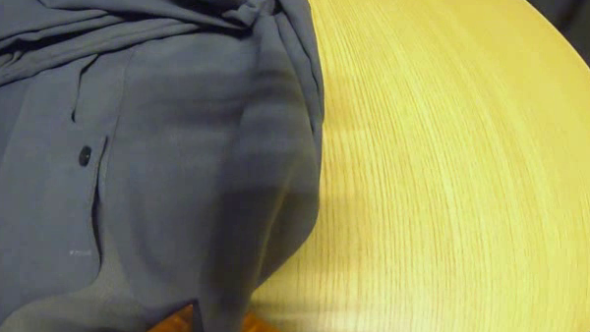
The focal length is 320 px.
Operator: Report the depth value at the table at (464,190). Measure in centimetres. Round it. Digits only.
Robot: 19
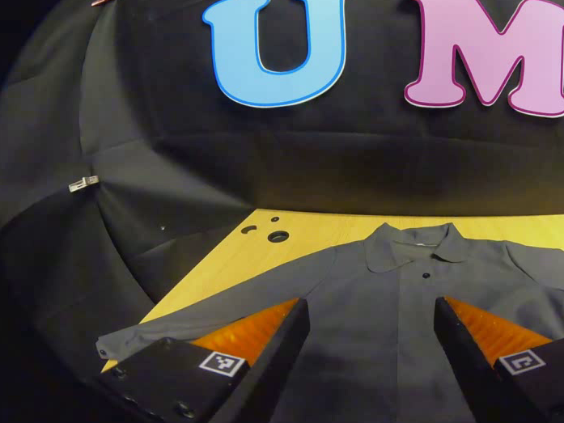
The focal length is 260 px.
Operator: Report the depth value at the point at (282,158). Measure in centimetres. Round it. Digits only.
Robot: 62
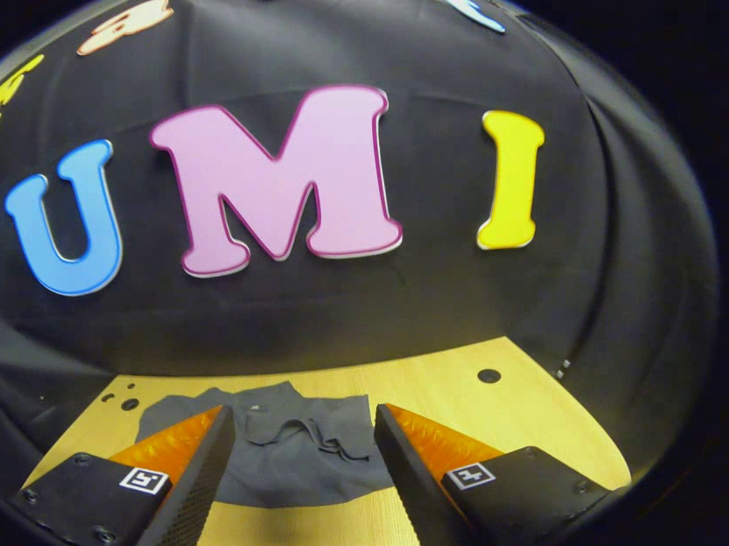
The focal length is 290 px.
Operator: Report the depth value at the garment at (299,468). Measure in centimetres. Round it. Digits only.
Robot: 34
